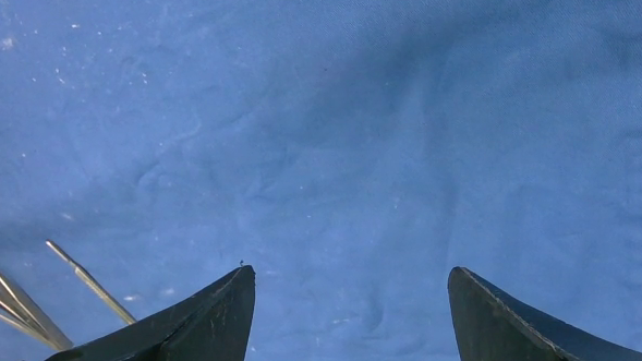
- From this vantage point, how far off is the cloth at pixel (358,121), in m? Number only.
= 0.218
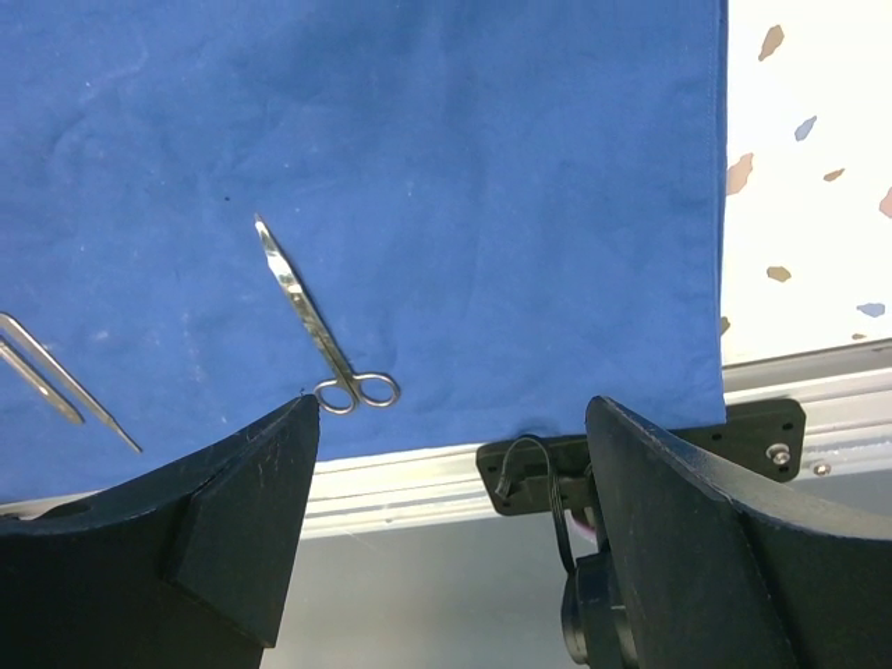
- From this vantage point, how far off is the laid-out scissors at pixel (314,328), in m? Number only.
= 0.303
